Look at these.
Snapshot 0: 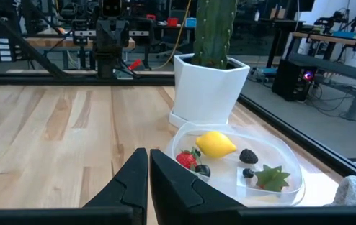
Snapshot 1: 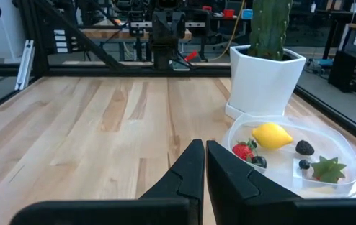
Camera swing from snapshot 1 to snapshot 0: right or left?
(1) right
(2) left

1

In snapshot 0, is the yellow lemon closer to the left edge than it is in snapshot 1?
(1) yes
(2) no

1

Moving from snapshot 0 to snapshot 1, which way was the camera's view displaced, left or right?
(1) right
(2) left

2

